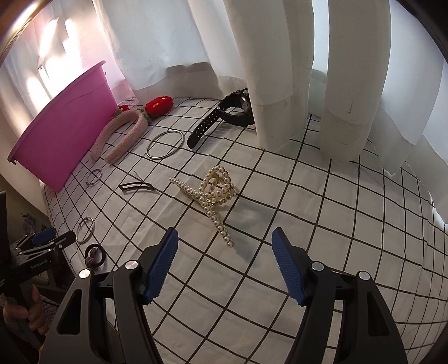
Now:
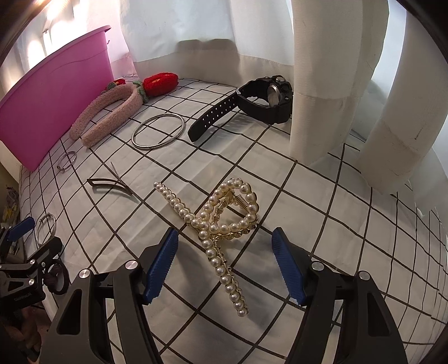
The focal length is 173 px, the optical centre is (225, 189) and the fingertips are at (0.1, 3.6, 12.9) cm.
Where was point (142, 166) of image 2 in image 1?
[158, 170]
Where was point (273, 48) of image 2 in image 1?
[238, 68]
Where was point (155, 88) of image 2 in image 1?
[156, 110]
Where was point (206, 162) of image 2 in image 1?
[201, 161]
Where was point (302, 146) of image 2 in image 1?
[263, 139]
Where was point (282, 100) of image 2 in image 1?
[248, 108]
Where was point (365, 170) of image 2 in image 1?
[322, 146]
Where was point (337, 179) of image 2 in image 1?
[297, 157]
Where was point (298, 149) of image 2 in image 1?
[262, 142]
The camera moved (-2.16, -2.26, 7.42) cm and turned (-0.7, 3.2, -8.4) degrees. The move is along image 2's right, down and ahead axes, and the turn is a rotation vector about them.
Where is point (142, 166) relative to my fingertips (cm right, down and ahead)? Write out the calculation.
In image 1: (158, 170)
Lens distortion: small
Corrected for the turn = (158, 170) rotated by (0.7, -3.2, 8.4) degrees = (150, 157)
Parallax in y = 157 - 166 = -9 px, too small to triangulate
Depth by eye: about 16.5 cm
Right of the camera: about -8.7 cm
Down from the camera: about -2.4 cm
From the fingertips = (right, down, depth) - fingertips = (-8.7, -2.4, 16.5) - (0.1, 3.6, 12.9) = (-8.8, -6.0, 3.6) cm
Between the fingers? no
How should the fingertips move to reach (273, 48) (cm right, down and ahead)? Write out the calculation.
In image 1: (238, 68)
Lens distortion: too large to triangulate
Depth by eye: about 14.3 cm
Right of the camera: about 5.6 cm
Down from the camera: about -16.4 cm
From the fingertips = (right, down, depth) - fingertips = (5.6, -16.4, 14.3) - (0.1, 3.6, 12.9) = (5.5, -20.0, 1.4) cm
Between the fingers? no
